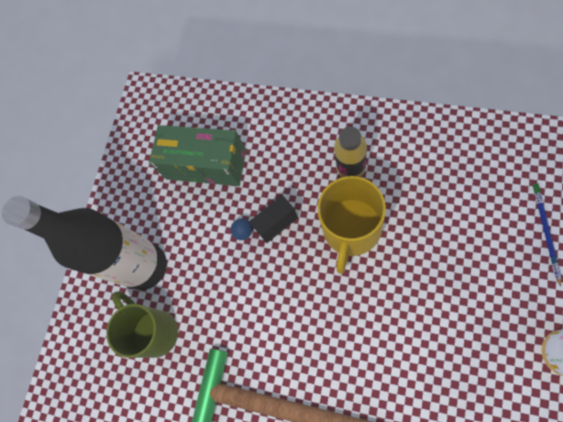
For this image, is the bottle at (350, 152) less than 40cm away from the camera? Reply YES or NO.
NO.
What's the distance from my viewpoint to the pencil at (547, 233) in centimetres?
68cm.
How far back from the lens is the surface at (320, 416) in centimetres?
64cm.
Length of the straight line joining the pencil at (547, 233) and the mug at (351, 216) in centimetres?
27cm.
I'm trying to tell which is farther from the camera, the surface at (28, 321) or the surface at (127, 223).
The surface at (28, 321).
